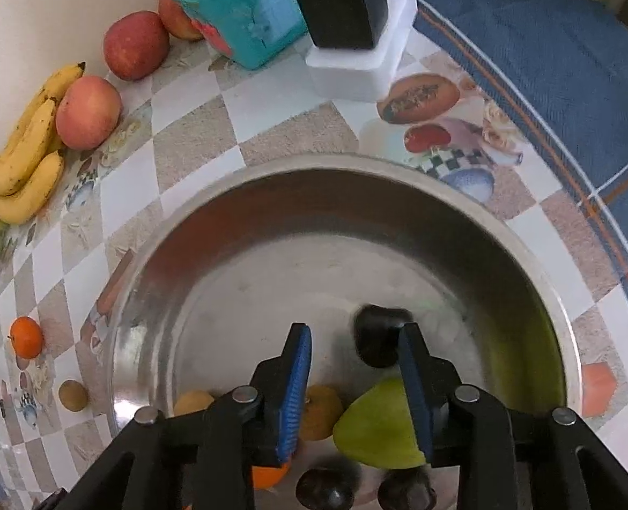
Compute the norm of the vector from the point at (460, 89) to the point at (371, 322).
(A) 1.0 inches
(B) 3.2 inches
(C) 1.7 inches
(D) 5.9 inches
D
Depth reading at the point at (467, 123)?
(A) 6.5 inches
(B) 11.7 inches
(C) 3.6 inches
A
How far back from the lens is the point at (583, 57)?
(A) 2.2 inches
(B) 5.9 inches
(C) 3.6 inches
B
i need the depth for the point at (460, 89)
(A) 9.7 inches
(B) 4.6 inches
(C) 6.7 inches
C
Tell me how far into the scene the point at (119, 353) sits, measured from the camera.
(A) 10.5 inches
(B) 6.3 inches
B
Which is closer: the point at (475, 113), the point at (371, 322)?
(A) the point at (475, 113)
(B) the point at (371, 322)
B
